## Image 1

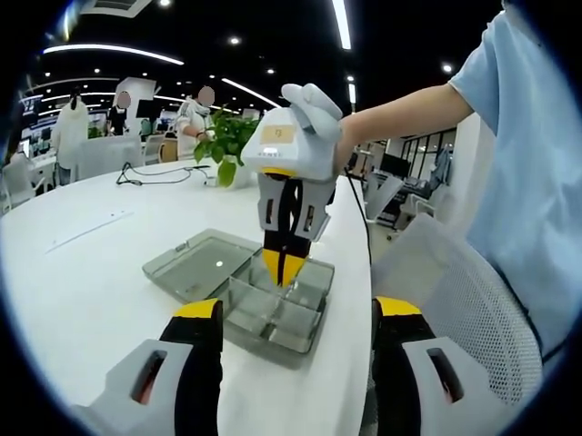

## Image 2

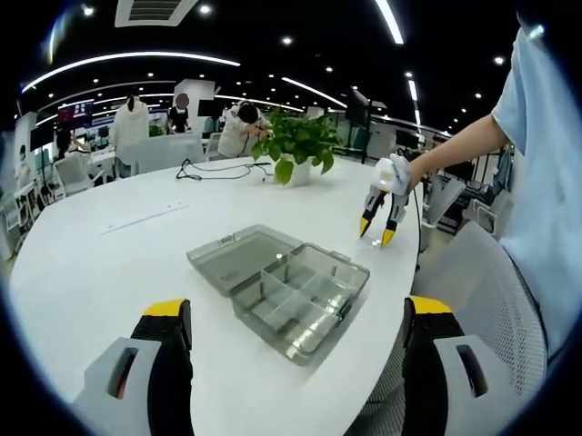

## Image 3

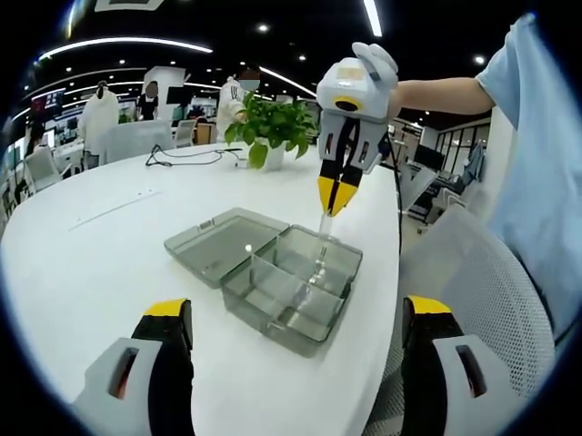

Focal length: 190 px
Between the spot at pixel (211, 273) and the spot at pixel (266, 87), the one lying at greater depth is the spot at pixel (266, 87).
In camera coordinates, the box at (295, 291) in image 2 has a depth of 21 cm.
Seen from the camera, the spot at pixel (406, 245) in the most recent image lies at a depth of 189 cm.
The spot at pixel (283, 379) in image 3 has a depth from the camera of 13 cm.
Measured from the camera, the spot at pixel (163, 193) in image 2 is 56 cm away.
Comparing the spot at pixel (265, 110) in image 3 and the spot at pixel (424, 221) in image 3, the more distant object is the spot at pixel (424, 221) in image 3.
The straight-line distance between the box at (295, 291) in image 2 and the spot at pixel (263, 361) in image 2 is 9 cm.
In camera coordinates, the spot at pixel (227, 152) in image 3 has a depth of 98 cm.
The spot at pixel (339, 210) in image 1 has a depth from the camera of 73 cm.
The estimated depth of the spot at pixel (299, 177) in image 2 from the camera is 76 cm.
